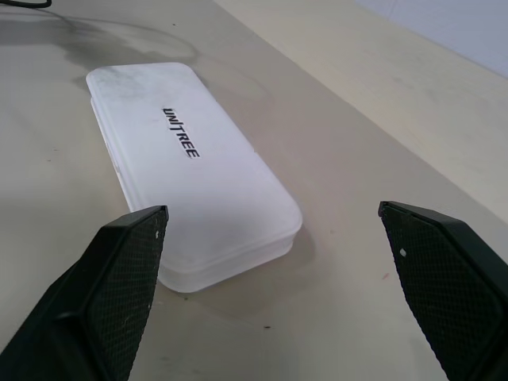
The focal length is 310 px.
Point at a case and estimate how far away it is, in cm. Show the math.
Location: (195, 170)
Edges: (122, 190), (245, 139)
Apparent size = √((245 − 122)² + (190 − 139)²) = 133 px
Real size ≈ 8.5 cm
Distance from the camera = focal length × real size / apparent size = 310 × 8.5 / 133 = 19.8 cm
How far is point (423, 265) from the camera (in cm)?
7.7
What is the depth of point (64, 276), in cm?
6.1
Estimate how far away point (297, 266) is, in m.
0.173
